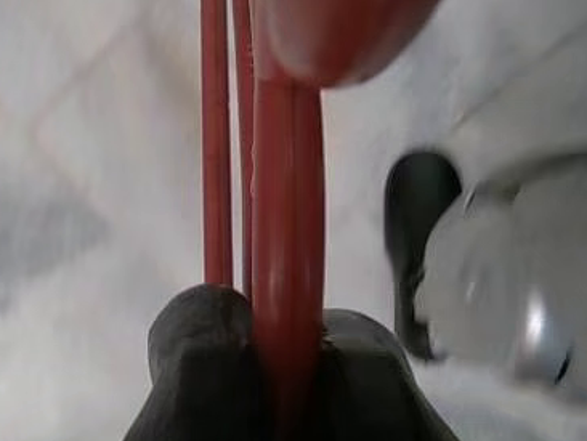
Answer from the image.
How far away does the spot at (x=100, y=90) sit from the point where this was shot?
Options: 65 cm | 14 cm | 142 cm | 30 cm
Answer: 65 cm
From the viewpoint of this shot, is the spot at (x=64, y=20) under 160 cm away?
Options: No | Yes
Answer: Yes
Work out how far the spot at (x=79, y=98) is from the camera's viewpoint.
Options: 112 cm | 65 cm
Answer: 65 cm
Say the depth of the spot at (x=37, y=334).
Options: 111 cm | 68 cm
Answer: 68 cm
distance camera the spot at (x=297, y=72)
Options: 7 cm | 15 cm | 30 cm
Answer: 7 cm
Please give distance of the spot at (x=79, y=326) from the spot at (x=270, y=300).
Options: 137 cm | 65 cm
Answer: 65 cm
